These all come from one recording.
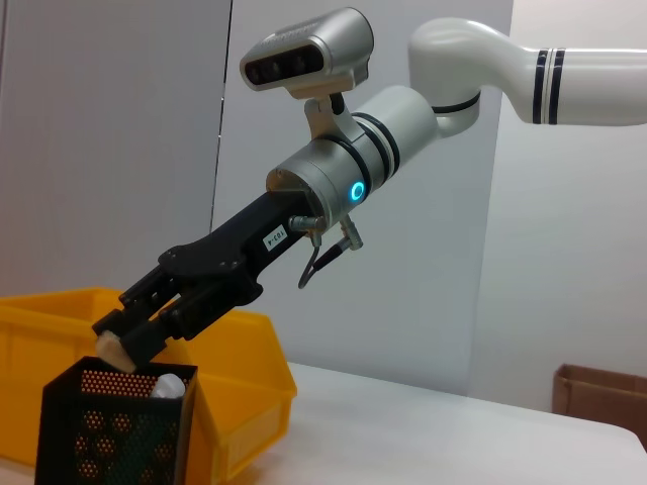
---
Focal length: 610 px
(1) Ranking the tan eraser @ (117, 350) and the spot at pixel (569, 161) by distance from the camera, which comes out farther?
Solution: spot at pixel (569, 161)
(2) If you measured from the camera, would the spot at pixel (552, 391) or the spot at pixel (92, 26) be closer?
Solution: spot at pixel (92, 26)
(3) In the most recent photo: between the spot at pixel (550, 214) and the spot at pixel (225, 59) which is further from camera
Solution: spot at pixel (550, 214)
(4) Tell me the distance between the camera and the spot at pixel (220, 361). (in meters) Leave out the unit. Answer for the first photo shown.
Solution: 0.54
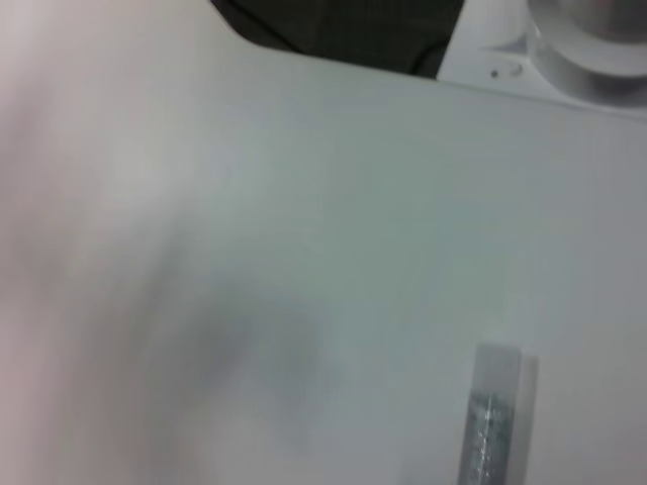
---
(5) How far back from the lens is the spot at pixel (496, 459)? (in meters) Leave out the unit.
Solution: 0.22
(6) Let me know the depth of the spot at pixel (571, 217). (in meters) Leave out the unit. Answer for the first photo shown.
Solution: 2.55
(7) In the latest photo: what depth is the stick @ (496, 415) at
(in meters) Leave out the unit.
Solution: 0.22
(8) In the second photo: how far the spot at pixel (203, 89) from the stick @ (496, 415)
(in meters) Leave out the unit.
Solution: 0.19
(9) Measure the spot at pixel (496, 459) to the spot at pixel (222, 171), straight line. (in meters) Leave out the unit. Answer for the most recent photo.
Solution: 0.16
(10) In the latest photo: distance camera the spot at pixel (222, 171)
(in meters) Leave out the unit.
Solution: 0.28
